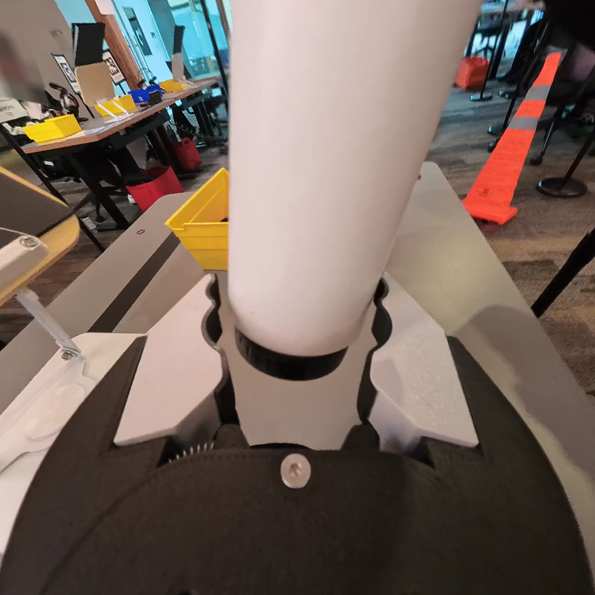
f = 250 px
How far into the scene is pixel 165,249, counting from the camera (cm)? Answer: 52.9cm
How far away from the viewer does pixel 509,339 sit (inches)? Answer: 10.8in
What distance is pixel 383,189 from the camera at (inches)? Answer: 2.9in
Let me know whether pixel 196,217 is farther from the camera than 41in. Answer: nope
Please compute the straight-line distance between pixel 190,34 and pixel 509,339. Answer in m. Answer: 7.186m
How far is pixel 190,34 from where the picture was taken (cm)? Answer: 479.3cm
